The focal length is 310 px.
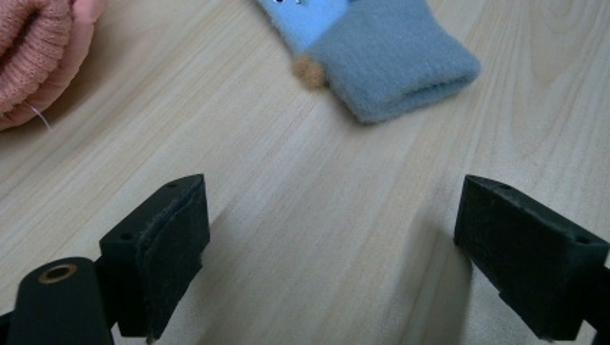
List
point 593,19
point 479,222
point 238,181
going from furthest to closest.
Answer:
point 593,19, point 238,181, point 479,222

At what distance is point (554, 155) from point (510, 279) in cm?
7.3

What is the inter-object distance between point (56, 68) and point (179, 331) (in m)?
0.098

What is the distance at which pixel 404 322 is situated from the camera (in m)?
0.092

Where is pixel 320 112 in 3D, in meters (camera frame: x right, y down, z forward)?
(0.006, -0.024, 0.128)

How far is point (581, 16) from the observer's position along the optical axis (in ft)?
0.513

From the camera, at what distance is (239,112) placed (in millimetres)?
128

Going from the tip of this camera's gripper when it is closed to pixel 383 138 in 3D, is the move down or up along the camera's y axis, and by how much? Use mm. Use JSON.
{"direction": "up", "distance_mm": 21}

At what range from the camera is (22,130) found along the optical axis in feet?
0.403

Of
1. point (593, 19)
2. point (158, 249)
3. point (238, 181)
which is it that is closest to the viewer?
point (158, 249)

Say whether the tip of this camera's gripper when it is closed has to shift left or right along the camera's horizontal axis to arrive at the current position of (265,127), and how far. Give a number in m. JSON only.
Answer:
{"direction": "left", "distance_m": 0.025}

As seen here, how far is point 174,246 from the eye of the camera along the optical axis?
6.8 cm

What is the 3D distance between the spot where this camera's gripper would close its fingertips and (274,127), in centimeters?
3.5

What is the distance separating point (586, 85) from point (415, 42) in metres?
0.081

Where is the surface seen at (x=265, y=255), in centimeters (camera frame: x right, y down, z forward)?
(-1.3, 2.7, 10.1)

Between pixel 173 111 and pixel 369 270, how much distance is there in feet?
0.321

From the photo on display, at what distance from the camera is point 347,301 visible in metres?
0.095

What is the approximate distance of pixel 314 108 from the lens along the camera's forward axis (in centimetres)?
12.9

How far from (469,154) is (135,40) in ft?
0.513

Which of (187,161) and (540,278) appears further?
(187,161)

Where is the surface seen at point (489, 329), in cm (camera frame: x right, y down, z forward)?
(5.4, 4.6, 9.1)

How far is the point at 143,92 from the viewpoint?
132mm

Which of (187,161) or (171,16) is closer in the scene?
(187,161)

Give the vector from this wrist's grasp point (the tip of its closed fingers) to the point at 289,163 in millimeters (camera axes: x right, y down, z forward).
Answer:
(-15, -11, 3)

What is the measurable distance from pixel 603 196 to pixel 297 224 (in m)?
0.110

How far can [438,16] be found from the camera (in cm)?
15.6

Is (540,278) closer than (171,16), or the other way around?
(540,278)
